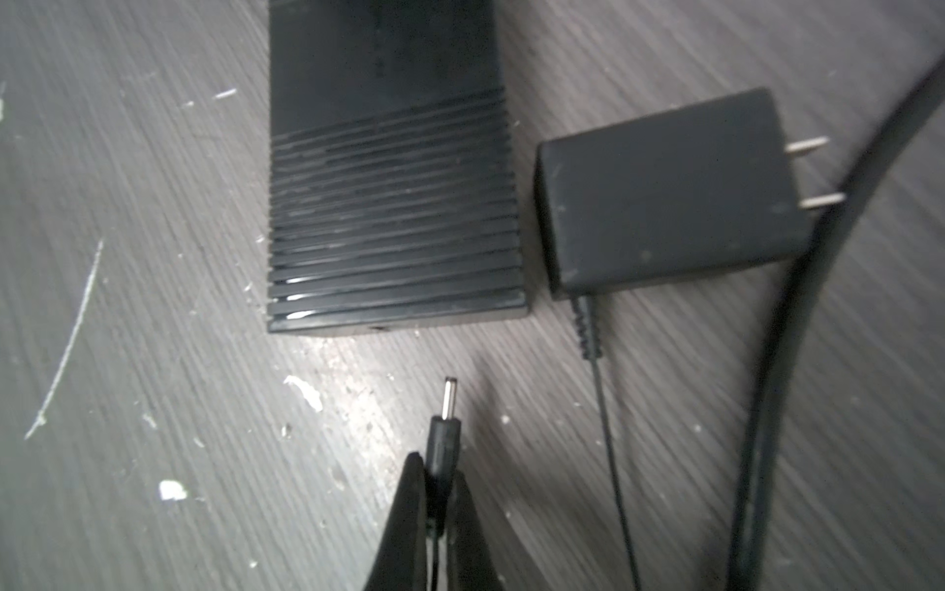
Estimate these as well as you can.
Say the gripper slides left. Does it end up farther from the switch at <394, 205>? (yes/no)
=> No.
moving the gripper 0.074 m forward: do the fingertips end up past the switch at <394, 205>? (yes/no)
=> Yes.
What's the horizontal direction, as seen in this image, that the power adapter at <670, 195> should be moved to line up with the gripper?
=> left
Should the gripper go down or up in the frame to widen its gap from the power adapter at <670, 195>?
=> down
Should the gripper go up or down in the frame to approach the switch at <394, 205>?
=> up
